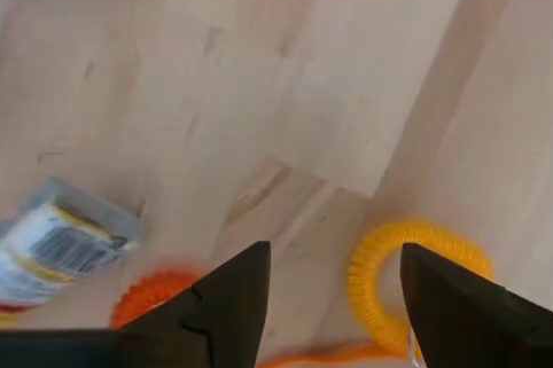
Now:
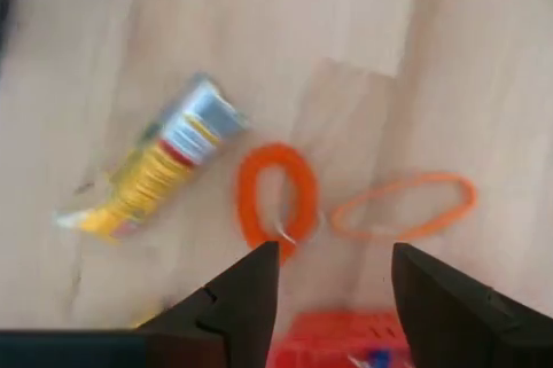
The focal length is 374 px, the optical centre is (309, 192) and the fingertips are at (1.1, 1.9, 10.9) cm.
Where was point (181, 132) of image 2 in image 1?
[5, 274]
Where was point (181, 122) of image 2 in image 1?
[5, 260]
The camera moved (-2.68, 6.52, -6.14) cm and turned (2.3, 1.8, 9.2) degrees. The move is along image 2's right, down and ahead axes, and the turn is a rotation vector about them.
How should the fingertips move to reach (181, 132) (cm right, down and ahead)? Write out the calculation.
Same point in image 1: (5, 274)
Lens distortion: small
With the camera's turn undone = (5, 274) rotated by (-2.3, -1.8, -9.2) degrees = (0, 343)
Parallax in y = 343 - 132 = 211 px
Pixels from centre = 343 - 192 = 151 px
Depth = (focal length · move down - pixels from centre · move ahead) / parallax = (374 · 6.52 - 151 · (-6.14)) / 211 = (2438.48 - (-927.14)) / 211 = 3365.62 / 211 = 16.0 cm
Right of the camera = (x - centre x) · depth / focal length = (181 - 309) · 16.0 / 374 = -5.5 cm
Down from the camera = (y - centre y) · depth / focal length = (132 - 192) · 16.0 / 374 = -2.6 cm
Offset = (right, down, depth) - fingertips = (-5.5, -2.6, 16.0) - (1.1, 1.9, 10.9) = (-6.6, -4.5, 5.1) cm
Between the fingers? no
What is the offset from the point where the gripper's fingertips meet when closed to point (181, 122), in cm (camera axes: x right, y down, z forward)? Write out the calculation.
Same point in image 1: (5, 260)
Lens distortion: small
With the camera's turn undone = (5, 260) rotated by (-2.3, -1.8, -9.2) degrees = (-2, 328)
Parallax in y = 328 - 122 = 206 px
Pixels from centre = 328 - 192 = 136 px
Depth = (focal length · move down - pixels from centre · move ahead) / parallax = (374 · 6.52 - 136 · (-6.14)) / 206 = (2438.48 - (-835.04)) / 206 = 3273.52 / 206 = 15.9 cm
Right of the camera = (x - centre x) · depth / focal length = (181 - 309) · 15.9 / 374 = -5.4 cm
Down from the camera = (y - centre y) · depth / focal length = (122 - 192) · 15.9 / 374 = -3.0 cm
Offset = (right, down, depth) - fingertips = (-5.4, -3.0, 15.9) - (1.1, 1.9, 10.9) = (-6.5, -4.9, 5.0) cm
Between the fingers? no
